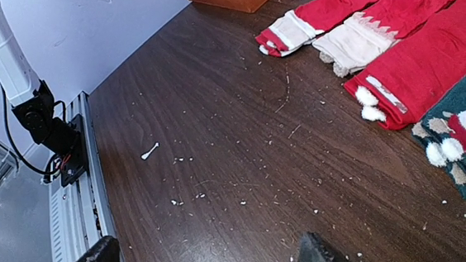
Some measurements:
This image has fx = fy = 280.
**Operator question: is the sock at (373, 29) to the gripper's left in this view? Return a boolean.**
False

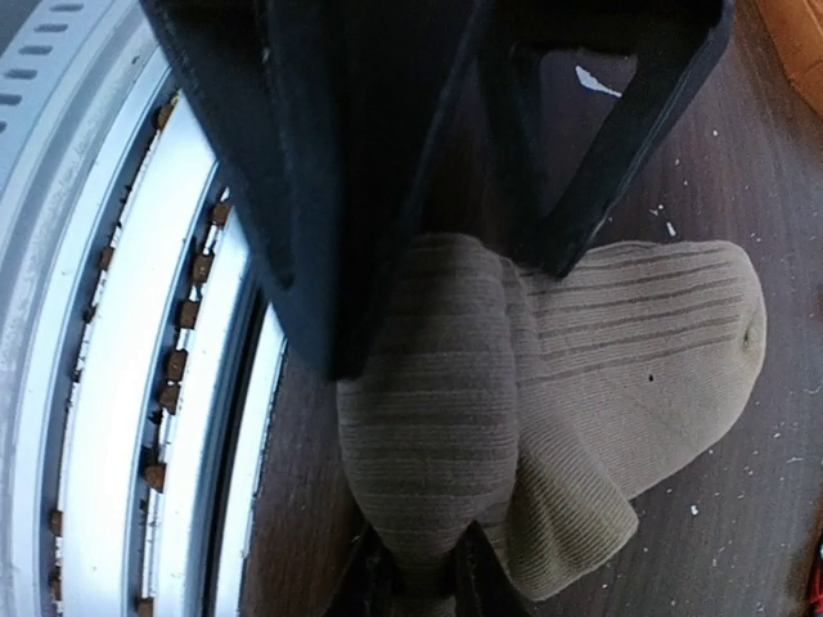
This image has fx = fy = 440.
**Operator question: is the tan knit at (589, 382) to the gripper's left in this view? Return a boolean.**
False

